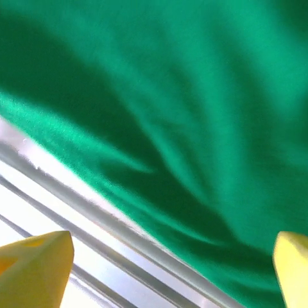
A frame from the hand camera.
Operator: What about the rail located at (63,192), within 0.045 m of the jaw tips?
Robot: No
